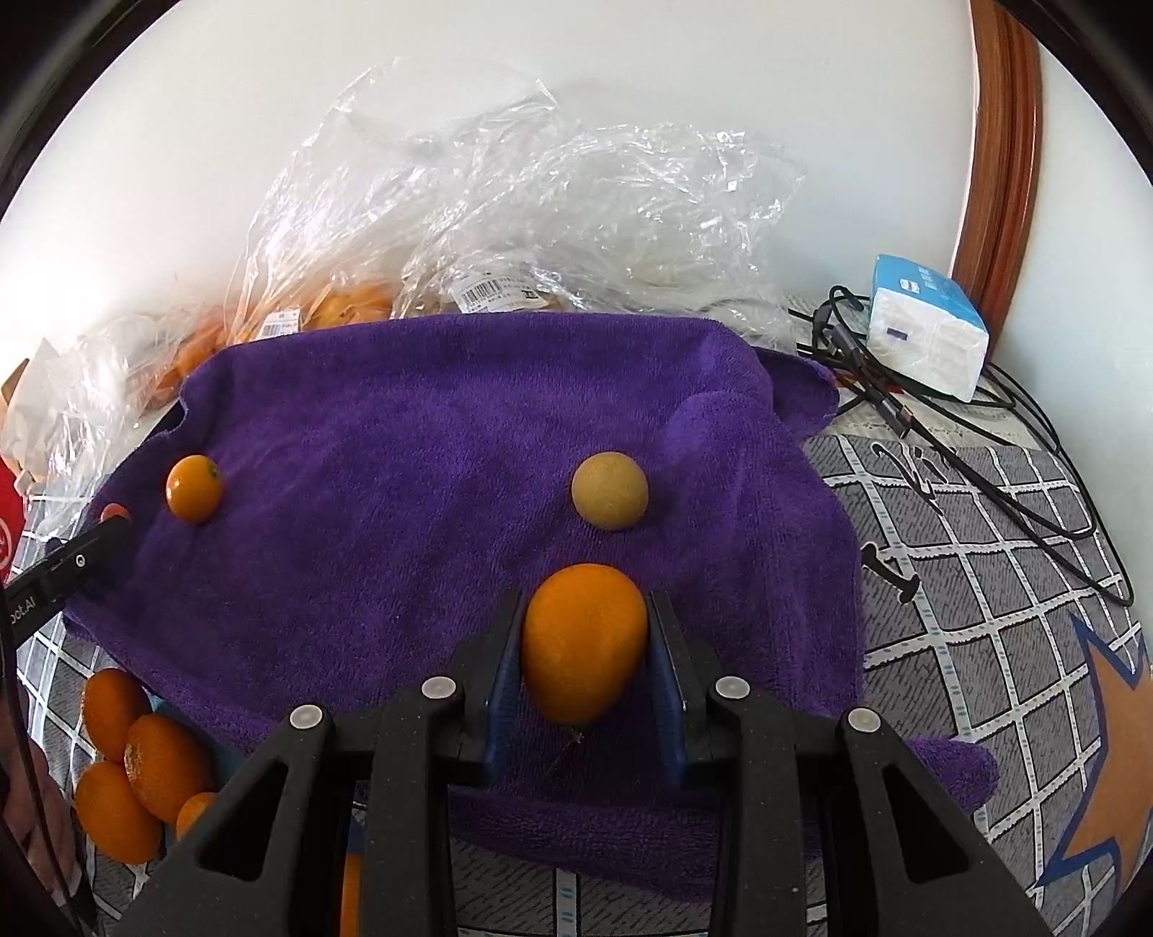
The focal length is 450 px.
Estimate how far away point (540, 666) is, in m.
0.095
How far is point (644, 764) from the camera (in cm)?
10.2
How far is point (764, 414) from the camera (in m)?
0.146
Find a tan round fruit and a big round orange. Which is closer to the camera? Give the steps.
Tan round fruit: pixel (610, 489), depth ≈ 14.4 cm
Big round orange: pixel (586, 619), depth ≈ 9.8 cm
Depths: 9.8 < 14.4
Closer: big round orange
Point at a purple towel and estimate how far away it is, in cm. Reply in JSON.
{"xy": [398, 466], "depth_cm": 18.1}
